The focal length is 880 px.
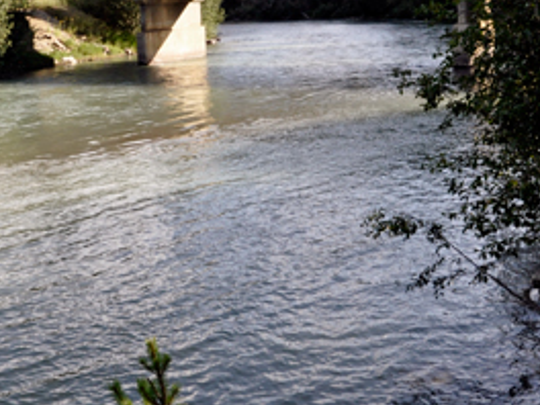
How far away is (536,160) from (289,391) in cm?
453

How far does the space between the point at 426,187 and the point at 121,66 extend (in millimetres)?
51904

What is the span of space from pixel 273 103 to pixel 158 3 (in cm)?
3161

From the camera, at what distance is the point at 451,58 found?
10079 millimetres

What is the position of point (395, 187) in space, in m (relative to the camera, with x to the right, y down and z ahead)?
(3.33, -0.40, 24.03)

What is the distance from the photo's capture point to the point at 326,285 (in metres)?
16.1

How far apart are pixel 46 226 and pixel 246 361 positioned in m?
9.93

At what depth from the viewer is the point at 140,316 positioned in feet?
48.7

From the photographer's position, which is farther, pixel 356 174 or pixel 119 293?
pixel 356 174

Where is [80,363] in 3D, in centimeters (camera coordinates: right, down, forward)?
(-284, 241, 1290)

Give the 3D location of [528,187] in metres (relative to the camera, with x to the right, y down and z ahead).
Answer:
(2.81, -0.16, 9.97)

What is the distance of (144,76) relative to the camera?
60.8 meters

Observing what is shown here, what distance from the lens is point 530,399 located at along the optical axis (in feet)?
38.0

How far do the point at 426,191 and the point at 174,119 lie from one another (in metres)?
18.2

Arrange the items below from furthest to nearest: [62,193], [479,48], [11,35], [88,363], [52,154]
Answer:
[11,35] > [52,154] > [62,193] > [88,363] > [479,48]

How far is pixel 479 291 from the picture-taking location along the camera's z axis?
626 inches

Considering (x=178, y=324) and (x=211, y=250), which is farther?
(x=211, y=250)

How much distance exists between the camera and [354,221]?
67.3 ft

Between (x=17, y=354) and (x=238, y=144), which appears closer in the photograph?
(x=17, y=354)

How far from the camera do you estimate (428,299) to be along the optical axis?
15350 millimetres

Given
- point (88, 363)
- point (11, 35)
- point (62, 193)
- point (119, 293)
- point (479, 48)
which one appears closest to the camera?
point (479, 48)

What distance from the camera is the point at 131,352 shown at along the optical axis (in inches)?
520

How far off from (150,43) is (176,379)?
61.2 meters
